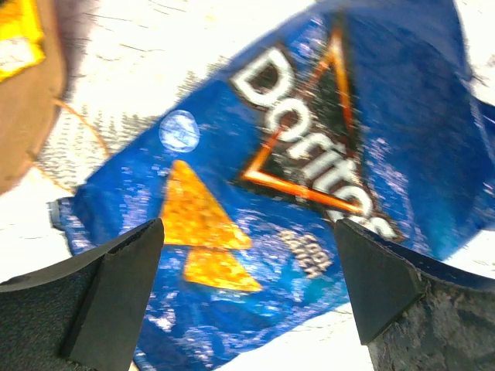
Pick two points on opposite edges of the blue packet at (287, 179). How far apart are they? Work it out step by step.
True span ≈ 16.6 cm
Edges: (231, 62), (345, 301)
Apparent span = √((345 - 231)² + (301 - 62)²) = 265 px
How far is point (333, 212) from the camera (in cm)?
18.3
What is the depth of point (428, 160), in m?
0.15
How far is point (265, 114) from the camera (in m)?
0.18
